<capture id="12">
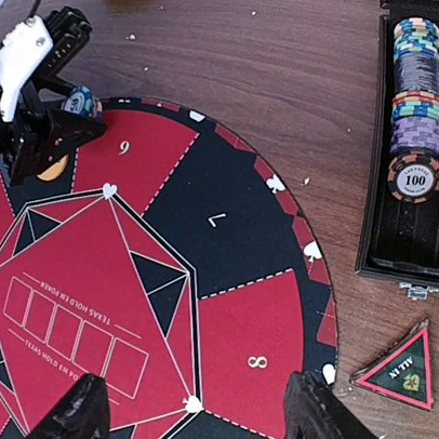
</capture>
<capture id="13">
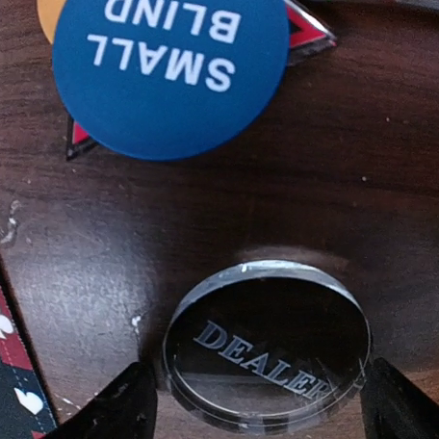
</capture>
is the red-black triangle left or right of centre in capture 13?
right
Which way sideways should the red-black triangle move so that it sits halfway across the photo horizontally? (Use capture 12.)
left
